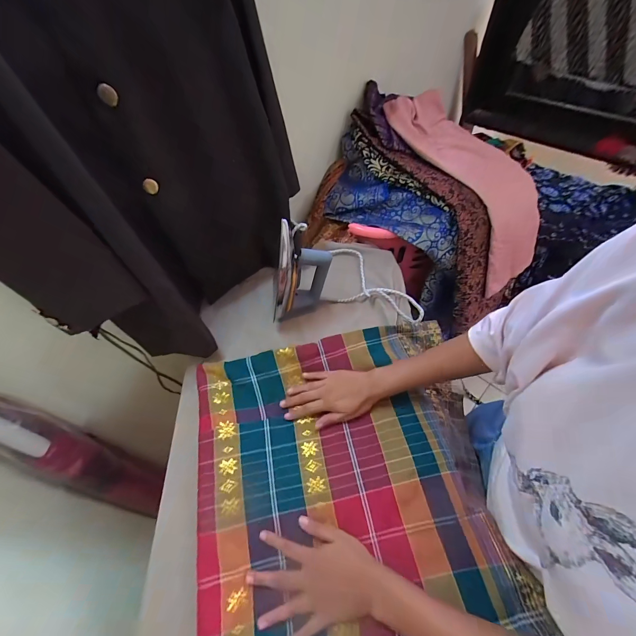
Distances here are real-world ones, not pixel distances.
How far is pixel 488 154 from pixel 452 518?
0.75 m

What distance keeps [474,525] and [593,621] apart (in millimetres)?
182

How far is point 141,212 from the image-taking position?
0.46m

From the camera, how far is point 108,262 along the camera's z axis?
37.9 cm

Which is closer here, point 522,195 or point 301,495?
point 301,495

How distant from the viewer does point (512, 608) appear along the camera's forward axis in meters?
0.33

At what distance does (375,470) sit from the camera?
0.43 m

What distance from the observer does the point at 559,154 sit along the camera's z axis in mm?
846

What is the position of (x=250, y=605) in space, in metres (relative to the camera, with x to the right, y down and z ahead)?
(-0.088, 0.374, 0.383)

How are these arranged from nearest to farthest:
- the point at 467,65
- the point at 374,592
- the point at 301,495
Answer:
1. the point at 374,592
2. the point at 301,495
3. the point at 467,65

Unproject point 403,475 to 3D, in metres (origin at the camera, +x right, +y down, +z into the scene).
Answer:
(0.121, 0.224, 0.416)

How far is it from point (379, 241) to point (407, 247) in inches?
3.19

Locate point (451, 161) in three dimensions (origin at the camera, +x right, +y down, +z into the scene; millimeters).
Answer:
(320, -375, 705)

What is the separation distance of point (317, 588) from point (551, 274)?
0.94m

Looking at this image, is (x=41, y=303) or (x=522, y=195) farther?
(x=522, y=195)

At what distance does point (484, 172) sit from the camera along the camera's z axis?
2.313ft

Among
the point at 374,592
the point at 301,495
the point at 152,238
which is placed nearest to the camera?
the point at 374,592

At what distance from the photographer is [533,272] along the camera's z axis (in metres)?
0.85

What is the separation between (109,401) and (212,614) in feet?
2.18

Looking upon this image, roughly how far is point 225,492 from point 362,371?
0.29 meters

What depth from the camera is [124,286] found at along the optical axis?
1.341ft

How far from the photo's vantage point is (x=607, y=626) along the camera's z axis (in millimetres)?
190

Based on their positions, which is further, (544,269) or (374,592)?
(544,269)
